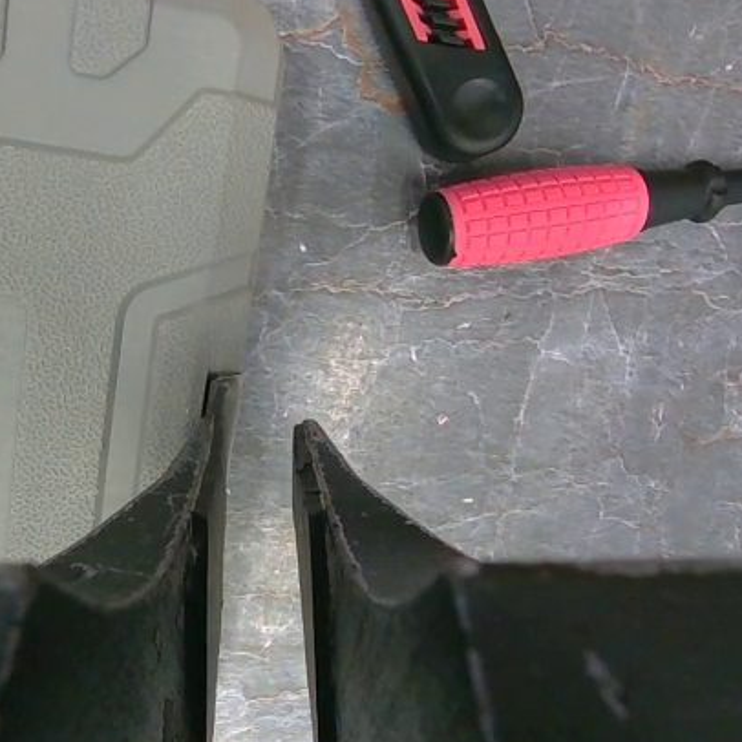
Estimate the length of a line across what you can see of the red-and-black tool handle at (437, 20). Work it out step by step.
True span ≈ 2.5 cm
Opposite edges: (384, 42), (482, 3)
Span in the image = √((482 - 384)² + (42 - 3)²) = 105 px
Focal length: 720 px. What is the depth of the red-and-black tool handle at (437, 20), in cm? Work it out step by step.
Distance from the camera = focal length × true span / span in the image = 720 × 2.5 / 105 = 17.1 cm
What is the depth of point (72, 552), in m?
0.08
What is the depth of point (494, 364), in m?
0.20
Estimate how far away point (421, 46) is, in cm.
16.9
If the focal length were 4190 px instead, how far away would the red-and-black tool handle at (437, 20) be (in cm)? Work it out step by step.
Distance from the camera = focal length × true span / span in the image = 4190 × 2.5 / 105 = 99.8 cm
